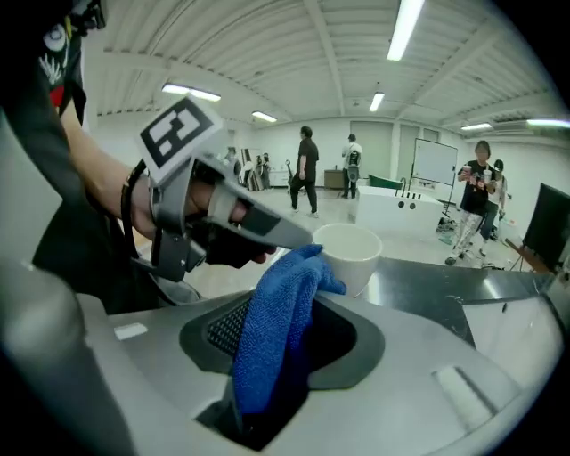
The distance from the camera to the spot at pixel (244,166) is 4.47m.
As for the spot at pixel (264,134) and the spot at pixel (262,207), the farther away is the spot at pixel (264,134).
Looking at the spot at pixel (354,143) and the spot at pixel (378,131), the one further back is the spot at pixel (378,131).
